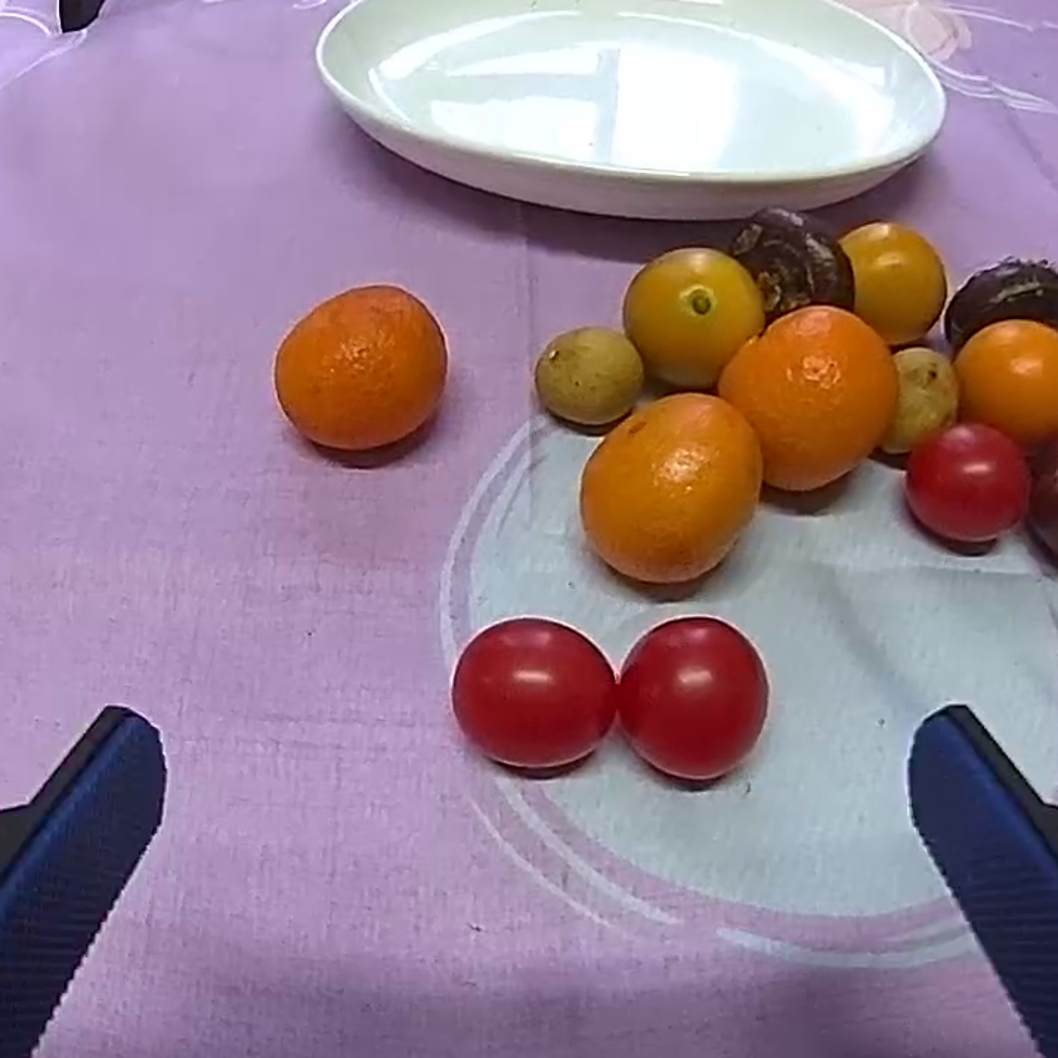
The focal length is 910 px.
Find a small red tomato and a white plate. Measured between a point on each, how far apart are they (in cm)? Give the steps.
Small red tomato: pixel (690, 681), depth ≈ 16.0 cm
White plate: pixel (584, 82), depth ≈ 36.7 cm
Offset across the image ≈ 20.4 cm
Depth offset = 36.7 - 16.0 = 20.7 cm
Total distance = √(offset across the image² + depth offset²) = √(20.4² + 20.7²) = 29.1 cm
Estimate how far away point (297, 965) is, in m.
0.145
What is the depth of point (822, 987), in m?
0.141
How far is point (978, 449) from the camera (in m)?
0.203
